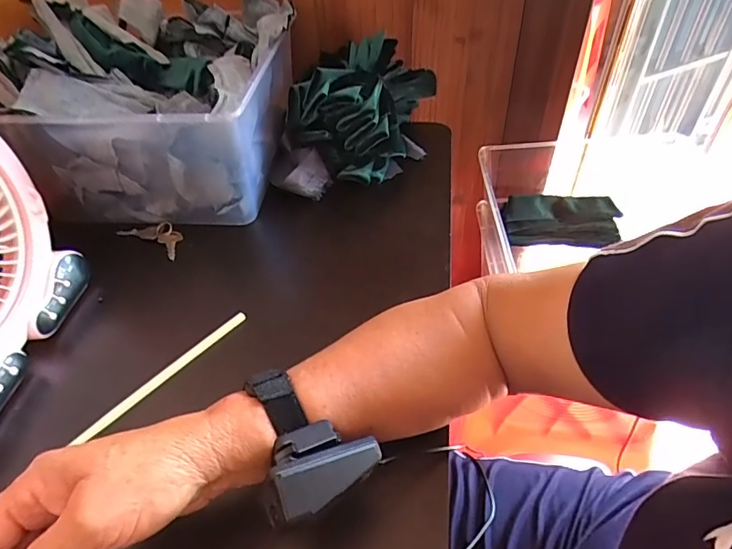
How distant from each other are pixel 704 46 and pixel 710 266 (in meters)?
0.70

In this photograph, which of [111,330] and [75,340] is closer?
[75,340]

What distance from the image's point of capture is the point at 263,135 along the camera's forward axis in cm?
52.9

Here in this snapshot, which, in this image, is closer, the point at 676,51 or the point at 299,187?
the point at 299,187

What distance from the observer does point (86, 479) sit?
0.22 m

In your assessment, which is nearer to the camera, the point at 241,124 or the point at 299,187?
the point at 241,124

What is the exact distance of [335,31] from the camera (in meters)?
0.64

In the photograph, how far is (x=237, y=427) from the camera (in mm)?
263

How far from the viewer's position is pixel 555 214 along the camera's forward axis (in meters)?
0.72

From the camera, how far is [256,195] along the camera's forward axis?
52.0cm

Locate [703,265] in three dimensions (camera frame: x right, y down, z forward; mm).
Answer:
(163, -4, 225)

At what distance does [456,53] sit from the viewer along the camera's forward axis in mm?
689

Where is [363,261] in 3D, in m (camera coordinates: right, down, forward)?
(-0.003, -0.014, 0.495)

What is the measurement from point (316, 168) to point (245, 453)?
1.233 ft

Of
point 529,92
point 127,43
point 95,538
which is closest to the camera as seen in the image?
point 95,538

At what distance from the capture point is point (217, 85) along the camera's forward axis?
1.562 feet

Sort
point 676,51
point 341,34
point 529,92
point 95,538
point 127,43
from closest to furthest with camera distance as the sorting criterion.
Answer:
point 95,538 < point 127,43 < point 341,34 < point 676,51 < point 529,92

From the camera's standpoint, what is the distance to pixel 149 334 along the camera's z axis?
0.53m

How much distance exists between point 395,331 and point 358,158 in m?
0.31

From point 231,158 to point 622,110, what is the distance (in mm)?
624

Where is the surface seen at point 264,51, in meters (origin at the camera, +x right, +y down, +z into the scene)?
(-0.110, -0.242, 0.507)

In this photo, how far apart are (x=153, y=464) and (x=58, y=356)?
0.875 ft

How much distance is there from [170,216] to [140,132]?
0.12 m
